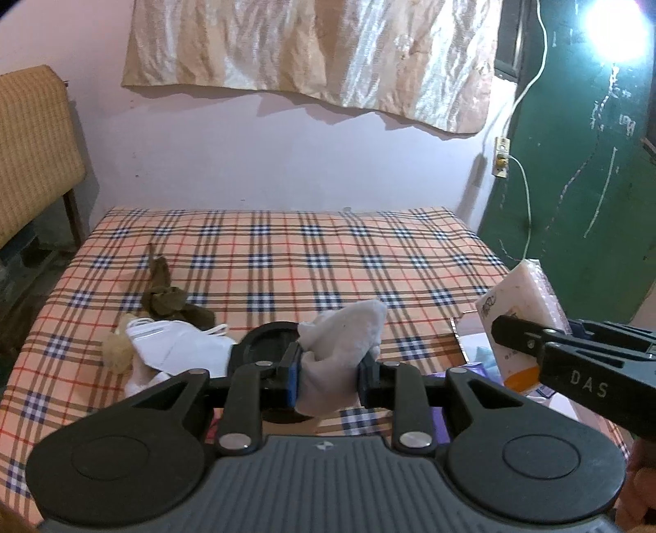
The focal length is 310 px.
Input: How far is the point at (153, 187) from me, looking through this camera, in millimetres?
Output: about 958 millimetres
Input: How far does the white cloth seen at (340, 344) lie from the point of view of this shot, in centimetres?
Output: about 12.6 centimetres
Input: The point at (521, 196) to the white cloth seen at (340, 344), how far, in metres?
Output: about 1.168 metres
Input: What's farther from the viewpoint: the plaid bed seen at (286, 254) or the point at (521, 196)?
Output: the point at (521, 196)
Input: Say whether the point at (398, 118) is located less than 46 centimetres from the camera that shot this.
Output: no
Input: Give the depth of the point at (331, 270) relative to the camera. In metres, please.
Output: about 0.510 metres
